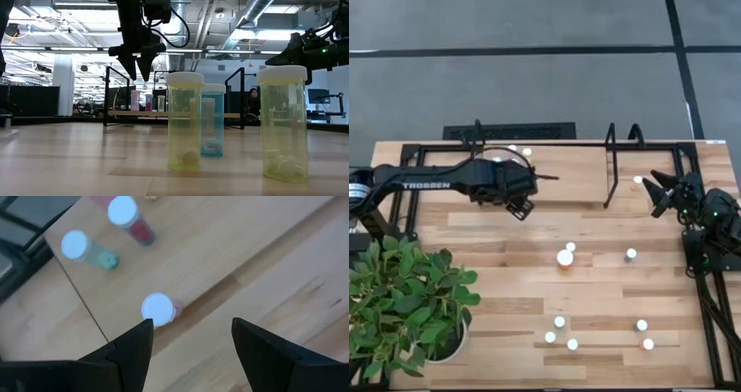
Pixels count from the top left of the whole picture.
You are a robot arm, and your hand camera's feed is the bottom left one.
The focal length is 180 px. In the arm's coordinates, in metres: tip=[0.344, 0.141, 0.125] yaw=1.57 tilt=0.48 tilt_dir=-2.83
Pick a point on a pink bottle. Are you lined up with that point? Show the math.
Pink bottle: pixel (159, 310)
Going straight down, the gripper lands at: (199, 319)
Error right in the image ≈ -0.027 m
Error up in the image ≈ 0.011 m
Image right, in the arm's axes = (cos(yaw), sin(yaw)) = (cos(1.57), sin(1.57)) = (0.001, 1.000)
Image up, in the arm's axes = (-sin(yaw), cos(yaw)) = (-1.000, 0.001)
Move = error right * image right + error up * image up = -0.027 * (0.001, 1.000) + 0.011 * (-1.000, 0.001) = (-0.011, -0.027) m
New position = tip + move = (0.344, 0.141) + (-0.011, -0.027) = (0.333, 0.114) m
Length of the move = sqrt((-0.011)^2 + (-0.027)^2) = 0.029 m
Lined up (within 0.02 m)? 0.029 >= 0.02, so no
